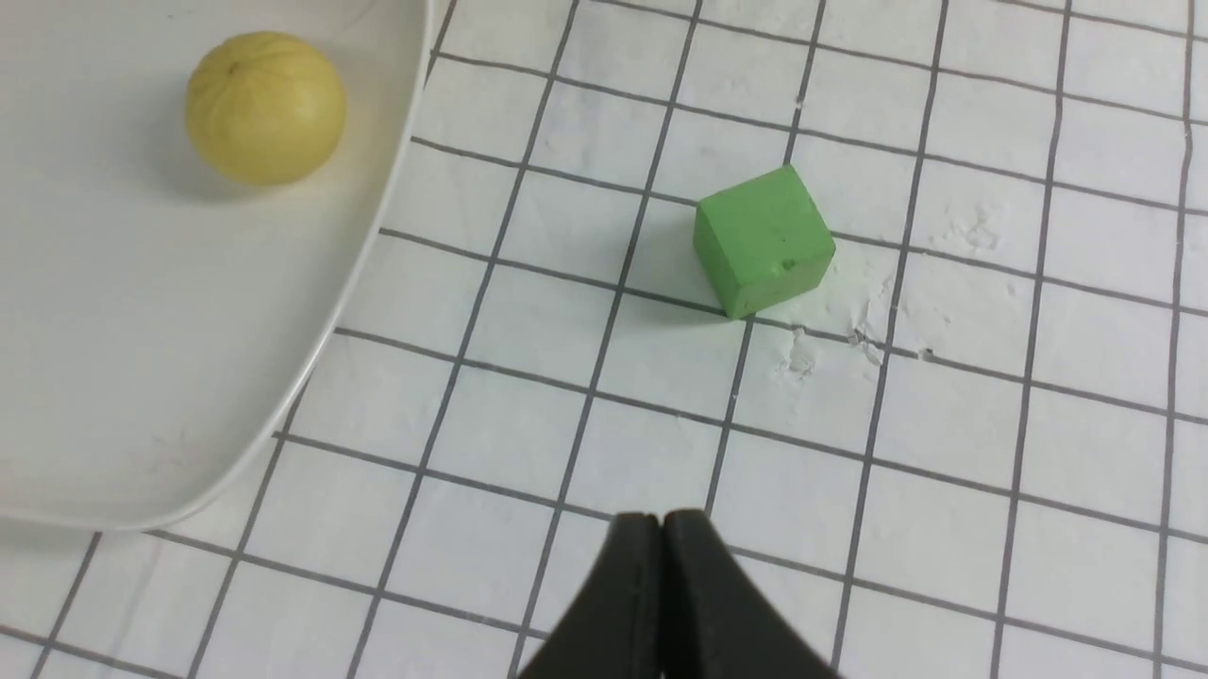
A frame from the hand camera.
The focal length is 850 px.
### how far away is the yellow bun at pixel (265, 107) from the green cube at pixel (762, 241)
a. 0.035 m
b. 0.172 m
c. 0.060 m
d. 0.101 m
b.

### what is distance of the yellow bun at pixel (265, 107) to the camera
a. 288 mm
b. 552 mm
a.

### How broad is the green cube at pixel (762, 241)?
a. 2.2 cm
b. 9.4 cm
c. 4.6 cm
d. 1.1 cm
c.

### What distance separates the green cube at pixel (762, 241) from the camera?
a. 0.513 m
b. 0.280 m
b.

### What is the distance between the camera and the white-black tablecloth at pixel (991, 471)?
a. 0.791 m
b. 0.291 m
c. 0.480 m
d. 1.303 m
b.

